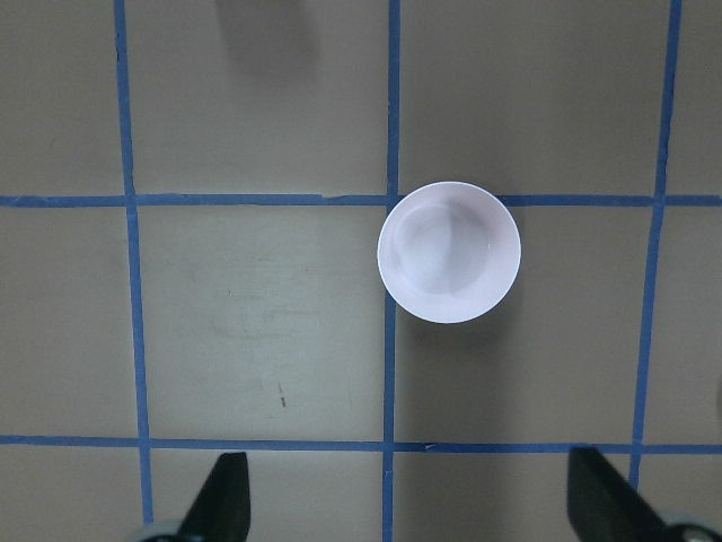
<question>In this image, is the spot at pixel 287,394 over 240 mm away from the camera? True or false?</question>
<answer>true</answer>
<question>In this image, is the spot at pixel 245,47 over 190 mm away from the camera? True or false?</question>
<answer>true</answer>
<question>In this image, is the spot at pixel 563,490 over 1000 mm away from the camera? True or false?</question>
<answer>false</answer>
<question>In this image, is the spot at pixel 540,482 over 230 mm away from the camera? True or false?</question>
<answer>true</answer>
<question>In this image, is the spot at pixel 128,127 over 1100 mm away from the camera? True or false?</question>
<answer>false</answer>
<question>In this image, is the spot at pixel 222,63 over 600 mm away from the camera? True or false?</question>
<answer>false</answer>
